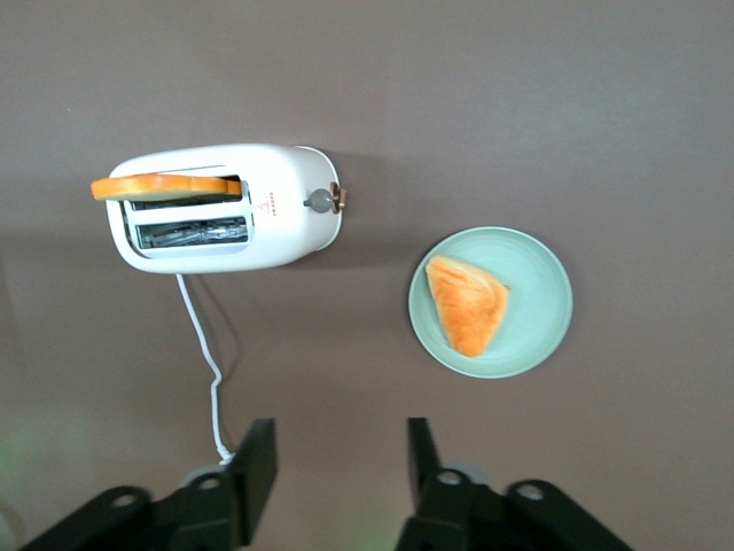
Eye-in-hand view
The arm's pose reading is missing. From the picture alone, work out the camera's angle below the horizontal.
73 degrees
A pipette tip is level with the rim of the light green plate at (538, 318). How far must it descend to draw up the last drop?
1.1 cm
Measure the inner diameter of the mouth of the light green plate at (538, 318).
18.3 cm
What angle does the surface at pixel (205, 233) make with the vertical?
87 degrees
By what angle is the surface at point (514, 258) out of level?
3 degrees
